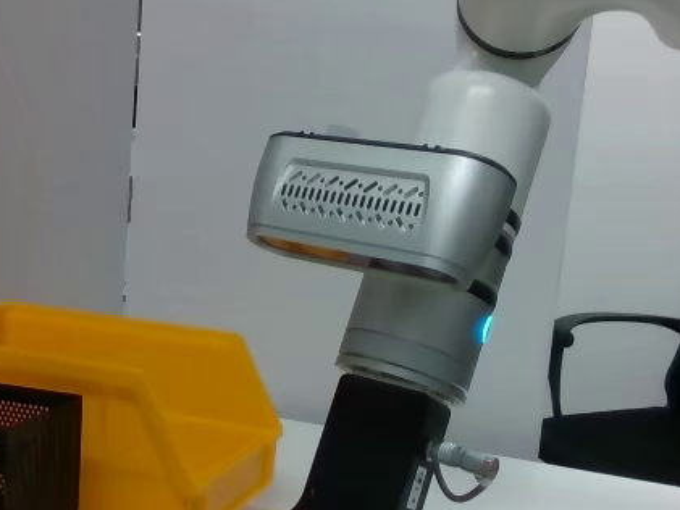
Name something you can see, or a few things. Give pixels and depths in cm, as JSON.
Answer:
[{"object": "yellow bin", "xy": [142, 404], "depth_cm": 50.8}]

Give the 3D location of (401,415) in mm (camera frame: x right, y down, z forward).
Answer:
(23, 61, 374)

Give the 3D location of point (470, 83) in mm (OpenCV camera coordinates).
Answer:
(50, -67, 391)

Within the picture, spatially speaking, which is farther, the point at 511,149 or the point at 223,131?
the point at 223,131

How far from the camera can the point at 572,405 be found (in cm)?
252.9

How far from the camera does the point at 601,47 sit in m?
2.518

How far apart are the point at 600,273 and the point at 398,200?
7.469ft

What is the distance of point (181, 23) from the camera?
0.901 m

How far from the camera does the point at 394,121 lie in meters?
0.877

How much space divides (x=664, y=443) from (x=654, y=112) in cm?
86.0

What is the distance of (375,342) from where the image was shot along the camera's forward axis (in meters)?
0.378

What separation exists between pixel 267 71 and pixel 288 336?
24.1 cm

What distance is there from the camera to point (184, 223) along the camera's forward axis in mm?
915

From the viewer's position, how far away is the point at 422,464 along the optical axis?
374 mm

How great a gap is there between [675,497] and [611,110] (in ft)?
6.158

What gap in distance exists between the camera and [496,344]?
34.65 inches

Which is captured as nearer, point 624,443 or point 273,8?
point 273,8

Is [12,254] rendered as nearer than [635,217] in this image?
Yes
